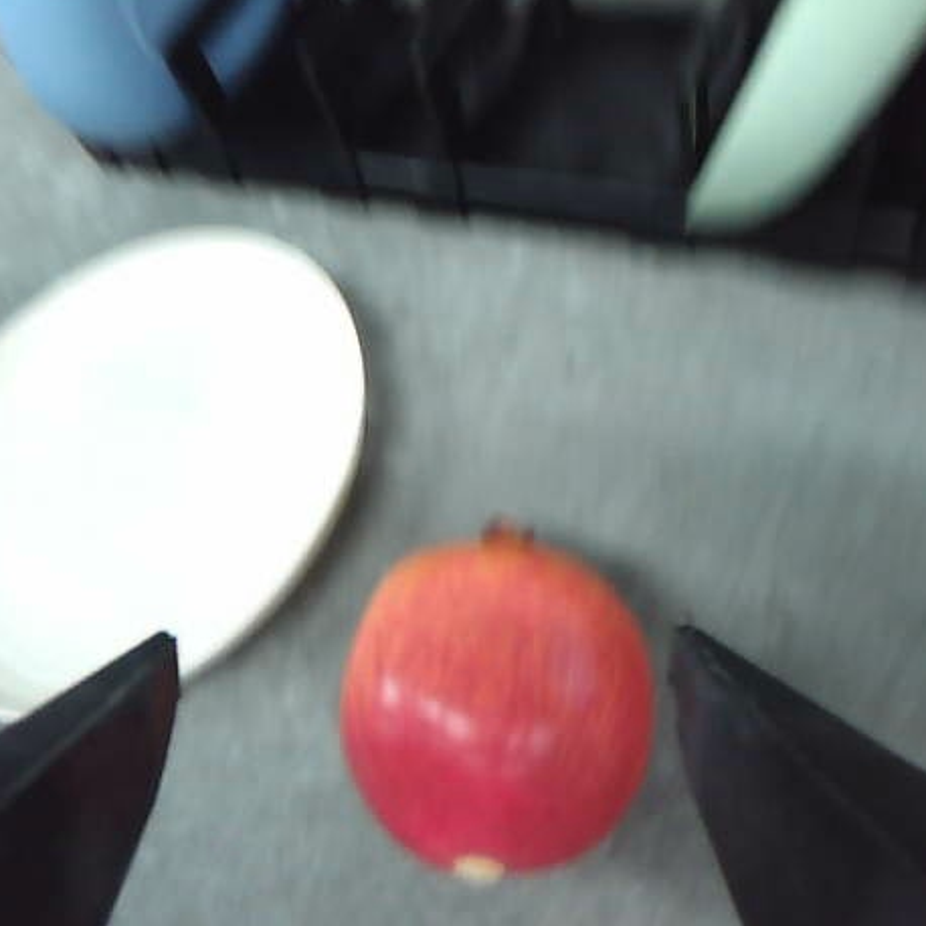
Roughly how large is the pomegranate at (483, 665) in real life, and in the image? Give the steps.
Real size: about 7.4 cm
Edge pixels: (444, 547), (549, 863)
Size in the image = sqrt((549 - 444)^2 + (863 - 547)^2) = 333 px
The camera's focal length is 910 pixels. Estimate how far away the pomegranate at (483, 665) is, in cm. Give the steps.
Depth = focal length * real size / size in the image = 910 * 7.4 / 333 = 20.2 cm
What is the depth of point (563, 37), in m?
0.383
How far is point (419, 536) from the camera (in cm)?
30.4
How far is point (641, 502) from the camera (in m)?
0.281
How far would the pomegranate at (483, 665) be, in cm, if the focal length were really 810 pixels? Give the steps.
Depth = focal length * real size / size in the image = 810 * 7.4 / 333 = 18.0 cm
